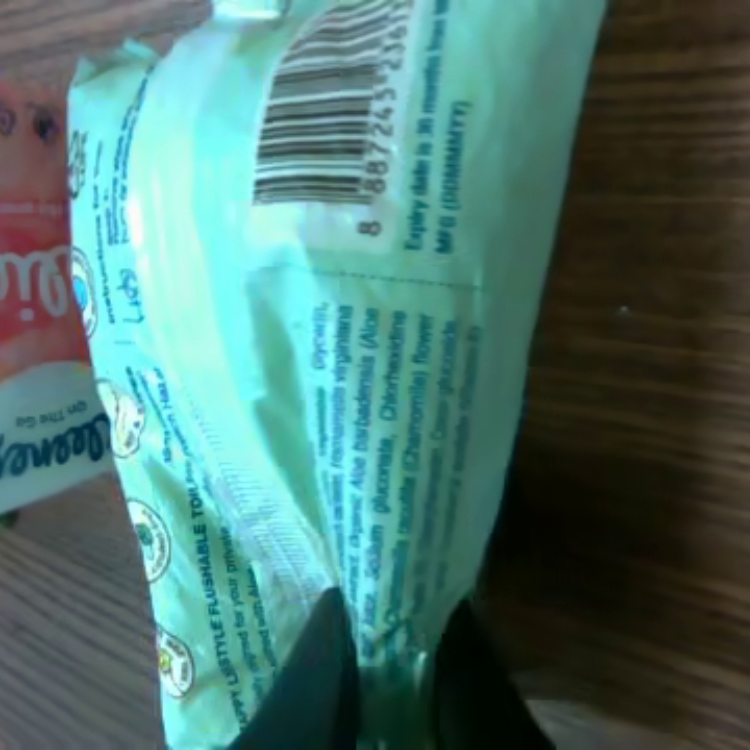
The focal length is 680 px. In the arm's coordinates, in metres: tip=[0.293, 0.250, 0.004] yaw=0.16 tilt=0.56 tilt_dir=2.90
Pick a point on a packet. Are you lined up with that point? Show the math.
Packet: pixel (346, 355)
Where the gripper would land: (452, 569)
Gap right in the picture ~ 0.005 m, ignoring height (the point only appears left of the landing spot because of the viewpoint)
Gap up in the picture ~ 0.042 m
Picture right, in the arm's axes = (cos(yaw), sin(yaw)) = (cos(0.16), sin(0.16)) = (0.987, 0.159)
Picture up, in the arm's axes = (-sin(yaw), cos(yaw)) = (-0.159, 0.987)
Move = gap right * picture right + gap up * picture up = 0.005 * (0.987, 0.159) + 0.042 * (-0.159, 0.987) = (-0.002, 0.042) m
New position = tip + move = (0.293, 0.250) + (-0.002, 0.042) = (0.291, 0.292) m
Distance to move = sqrt((-0.002)**2 + 0.042**2) = 0.042 m
Lined up (within 0.02 m)? 0.042 >= 0.02, so no
